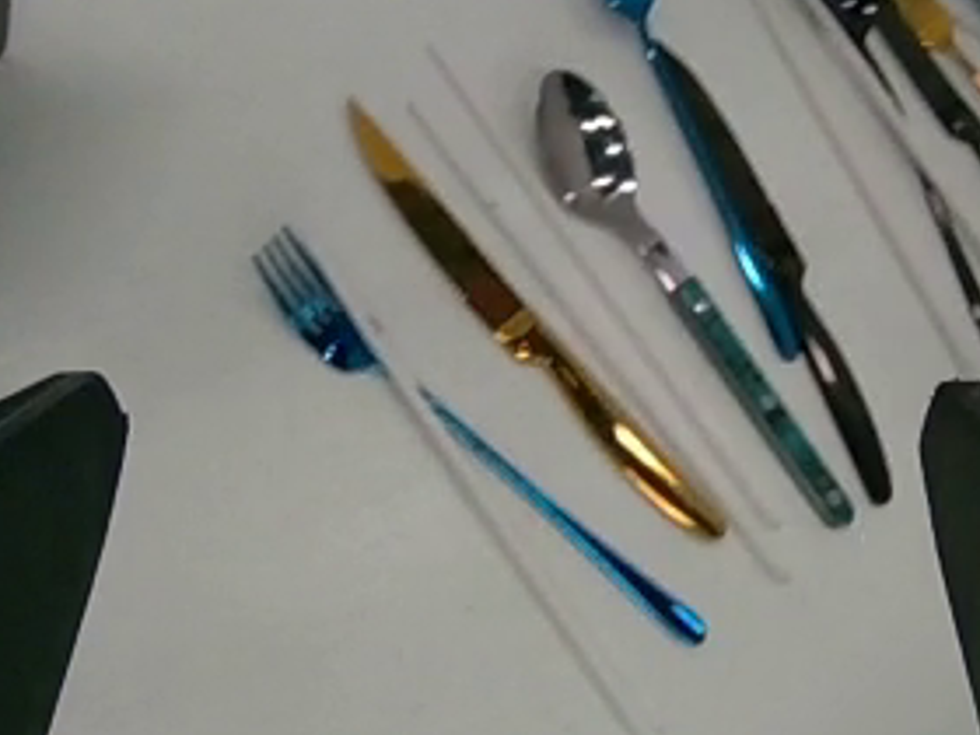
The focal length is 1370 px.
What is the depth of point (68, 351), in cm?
44.9
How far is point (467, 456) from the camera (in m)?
0.490
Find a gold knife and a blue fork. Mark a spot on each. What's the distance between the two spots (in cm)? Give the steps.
Gold knife: at (502, 313), depth: about 51.2 cm
Blue fork: at (299, 288), depth: about 48.3 cm
Offset in the image plane: about 7.1 cm
Depth offset = 51.2 - 48.3 = 2.9 cm
Distance = sqrt(offset in the image plane^2 + depth offset^2) = sqrt(7.1^2 + 2.9^2) = 7.7 cm
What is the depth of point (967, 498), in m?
0.134
